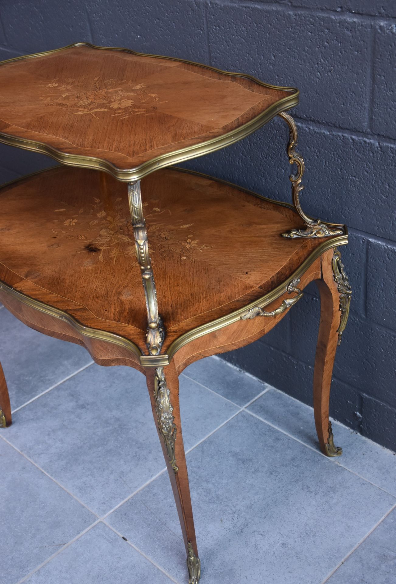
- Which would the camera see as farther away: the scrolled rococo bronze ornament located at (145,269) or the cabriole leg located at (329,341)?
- The cabriole leg.
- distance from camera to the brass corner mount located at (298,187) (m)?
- Approximately 1.65 m.
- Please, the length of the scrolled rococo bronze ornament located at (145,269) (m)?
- Approximately 0.27 m.
